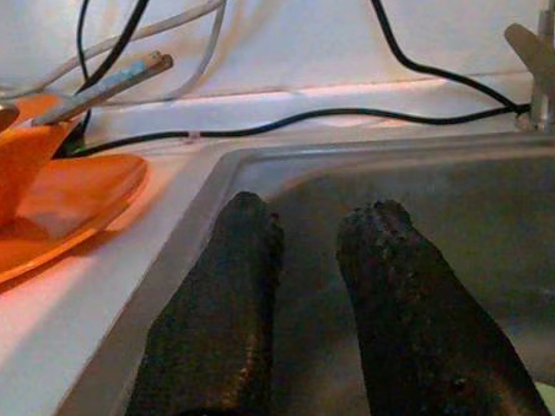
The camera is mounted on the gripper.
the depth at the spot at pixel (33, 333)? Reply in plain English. Seen from the camera, the spot at pixel (33, 333) lies at a depth of 19.0 cm.
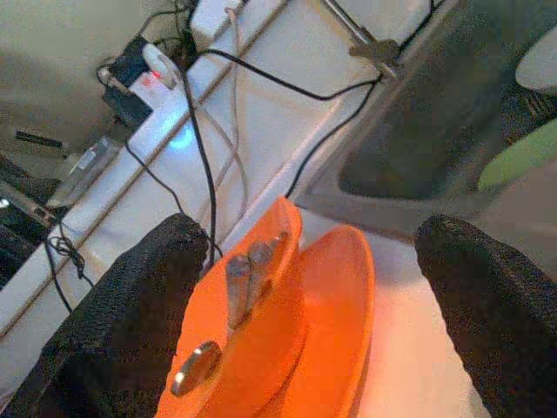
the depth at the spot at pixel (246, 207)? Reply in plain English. Seen from the camera, the spot at pixel (246, 207) lies at a depth of 55.2 cm.
